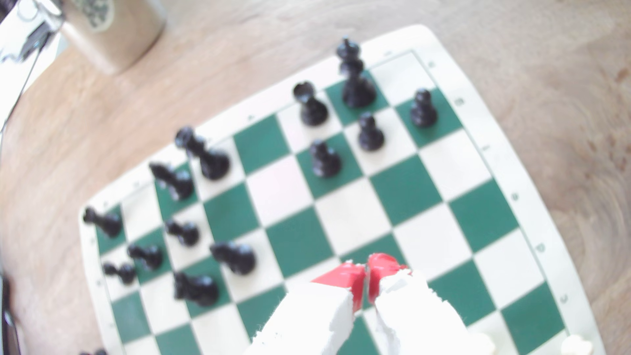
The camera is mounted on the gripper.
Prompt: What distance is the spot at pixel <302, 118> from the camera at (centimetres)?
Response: 27.7

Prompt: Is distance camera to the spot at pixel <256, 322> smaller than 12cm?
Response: No.

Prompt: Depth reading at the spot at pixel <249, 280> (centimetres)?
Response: 25.1

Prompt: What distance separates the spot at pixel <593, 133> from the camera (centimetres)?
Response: 23.7

